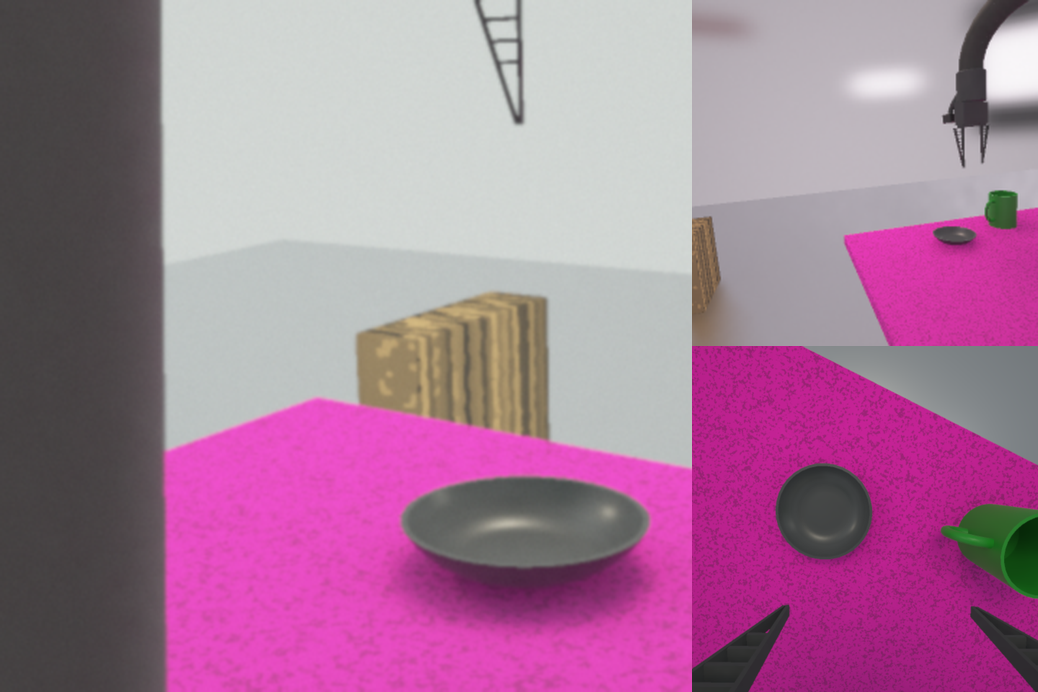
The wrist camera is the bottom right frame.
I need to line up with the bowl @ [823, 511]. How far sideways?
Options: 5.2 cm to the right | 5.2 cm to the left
5.2 cm to the left
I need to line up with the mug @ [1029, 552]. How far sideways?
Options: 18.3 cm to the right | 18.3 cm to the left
18.3 cm to the right
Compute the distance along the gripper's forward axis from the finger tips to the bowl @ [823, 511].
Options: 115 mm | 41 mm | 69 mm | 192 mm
192 mm
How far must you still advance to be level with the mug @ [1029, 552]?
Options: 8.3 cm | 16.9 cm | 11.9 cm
16.9 cm
